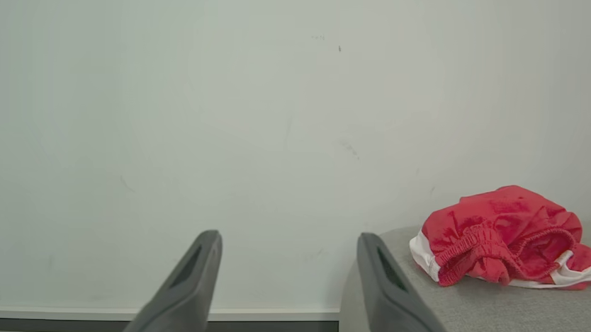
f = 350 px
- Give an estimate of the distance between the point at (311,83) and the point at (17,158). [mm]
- about 575 mm
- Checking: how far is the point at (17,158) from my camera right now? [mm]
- about 657 mm
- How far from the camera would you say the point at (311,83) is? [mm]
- about 612 mm
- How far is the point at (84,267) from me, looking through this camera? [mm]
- about 721 mm
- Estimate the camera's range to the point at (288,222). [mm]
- about 682 mm
